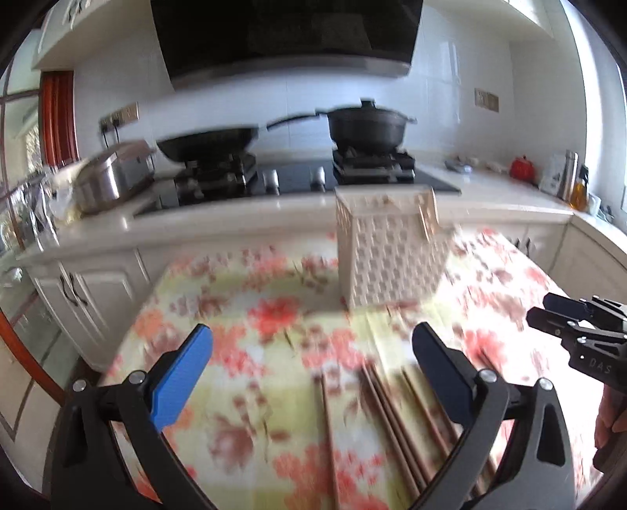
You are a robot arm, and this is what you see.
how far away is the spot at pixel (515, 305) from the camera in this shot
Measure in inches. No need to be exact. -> Depth: 12 in.
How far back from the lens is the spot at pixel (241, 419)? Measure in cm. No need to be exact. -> Roughly 20 cm from the viewpoint.
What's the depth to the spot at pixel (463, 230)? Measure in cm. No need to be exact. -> It's 47 cm away.
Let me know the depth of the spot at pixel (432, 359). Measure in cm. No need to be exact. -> Estimated at 9 cm.
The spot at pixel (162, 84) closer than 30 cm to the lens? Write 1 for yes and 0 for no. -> 0
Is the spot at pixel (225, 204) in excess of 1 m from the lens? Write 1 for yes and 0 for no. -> 0
